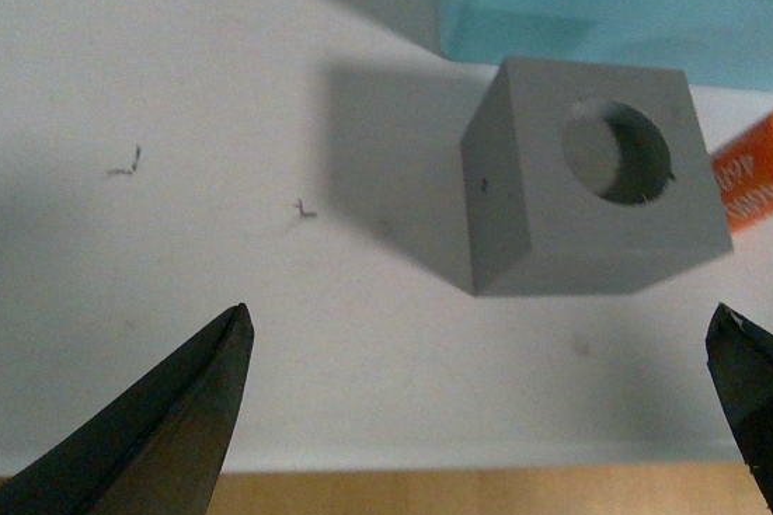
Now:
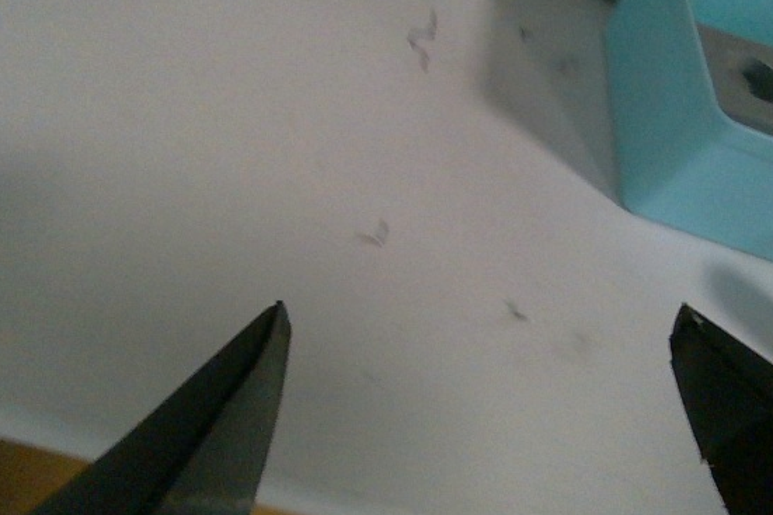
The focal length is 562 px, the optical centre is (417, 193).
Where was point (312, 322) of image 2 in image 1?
[56, 281]
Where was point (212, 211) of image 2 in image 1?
out of view
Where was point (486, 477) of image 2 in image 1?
[269, 398]
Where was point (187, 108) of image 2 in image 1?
out of view
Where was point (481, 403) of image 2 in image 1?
[263, 321]
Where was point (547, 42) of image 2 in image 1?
out of view
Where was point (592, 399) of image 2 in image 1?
[396, 287]
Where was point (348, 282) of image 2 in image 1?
[98, 226]
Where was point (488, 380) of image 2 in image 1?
[271, 295]
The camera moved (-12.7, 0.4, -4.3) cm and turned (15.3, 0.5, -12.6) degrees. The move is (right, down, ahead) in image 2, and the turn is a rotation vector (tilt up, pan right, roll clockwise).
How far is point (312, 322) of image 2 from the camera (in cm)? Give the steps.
Same point in image 1: (56, 281)
Lens distortion: small
Corrected for the turn = (56, 281) rotated by (-15.3, -0.5, 12.6) degrees = (-2, 354)
Disparity in x = -2 - 312 = -314 px
Pixels from centre = -2 - 417 = -419 px
Depth = (focal length · move right - pixels from centre · move ahead) / disparity = (562 · (-12.7) - (-419) · (-4.3)) / (-314) = (-7137.4 - 1801.7) / (-314) = -8939.1 / (-314) = 28.5 cm
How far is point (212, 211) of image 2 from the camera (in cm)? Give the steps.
Same point in image 1: out of view, so can't triangulate
Depth by eye ≈ 30.1 cm
